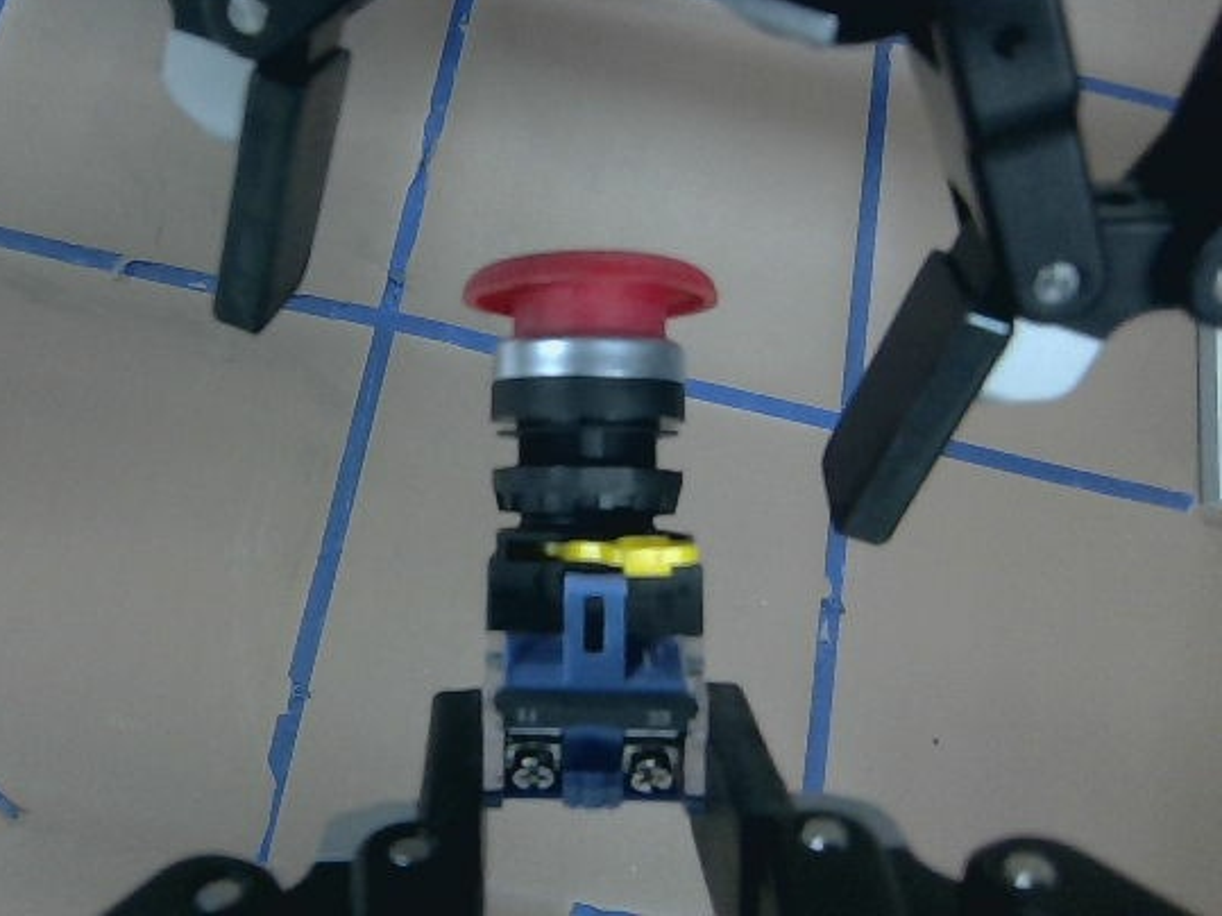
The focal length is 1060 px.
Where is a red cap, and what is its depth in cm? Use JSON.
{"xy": [558, 293], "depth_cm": 15.7}
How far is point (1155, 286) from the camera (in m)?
0.134
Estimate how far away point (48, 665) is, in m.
0.453
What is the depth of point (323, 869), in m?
0.117
